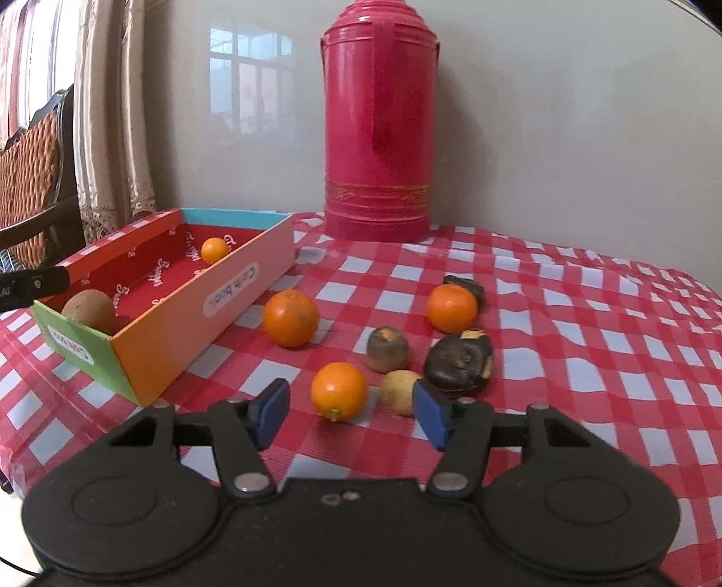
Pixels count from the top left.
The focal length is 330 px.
The distance from the camera to point <210, 425> is 0.078 m.
From the viewpoint of this photo, point <528, 237> is 0.487 m away.
Point <572, 436> sits 0.069 m from the camera.
